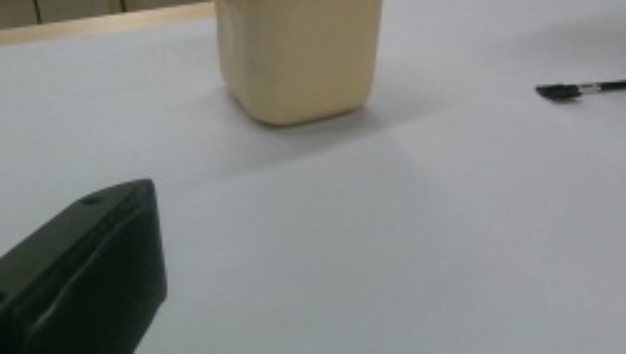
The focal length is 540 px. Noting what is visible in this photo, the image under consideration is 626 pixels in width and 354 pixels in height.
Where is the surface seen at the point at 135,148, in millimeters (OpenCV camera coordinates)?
(-97, -16, 307)

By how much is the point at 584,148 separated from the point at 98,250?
31.7 centimetres

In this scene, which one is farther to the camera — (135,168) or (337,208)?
(135,168)

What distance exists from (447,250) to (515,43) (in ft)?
0.932

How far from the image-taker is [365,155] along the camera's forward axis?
12.14 inches

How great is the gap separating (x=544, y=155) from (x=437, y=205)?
0.295ft

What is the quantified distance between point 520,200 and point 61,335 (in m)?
0.254

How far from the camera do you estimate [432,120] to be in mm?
345

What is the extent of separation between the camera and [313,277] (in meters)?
0.232

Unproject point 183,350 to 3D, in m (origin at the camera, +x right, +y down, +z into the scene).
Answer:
(-0.047, 0.063, 0.203)

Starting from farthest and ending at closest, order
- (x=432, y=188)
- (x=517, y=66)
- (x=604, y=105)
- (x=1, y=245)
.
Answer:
(x=517, y=66), (x=604, y=105), (x=432, y=188), (x=1, y=245)

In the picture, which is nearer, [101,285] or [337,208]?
[101,285]

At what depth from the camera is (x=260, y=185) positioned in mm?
284

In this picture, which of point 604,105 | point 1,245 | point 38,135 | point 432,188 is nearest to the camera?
point 1,245

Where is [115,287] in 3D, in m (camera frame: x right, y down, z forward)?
(-0.028, 0.016, 0.081)

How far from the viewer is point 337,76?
0.319m

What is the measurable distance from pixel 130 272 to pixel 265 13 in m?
0.220

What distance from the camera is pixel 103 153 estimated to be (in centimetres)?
30.3

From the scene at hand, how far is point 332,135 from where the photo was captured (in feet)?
1.068

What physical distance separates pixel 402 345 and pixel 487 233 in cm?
8.2

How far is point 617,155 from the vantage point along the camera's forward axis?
317 mm

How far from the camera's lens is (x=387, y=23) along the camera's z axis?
482mm

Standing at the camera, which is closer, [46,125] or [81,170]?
[81,170]
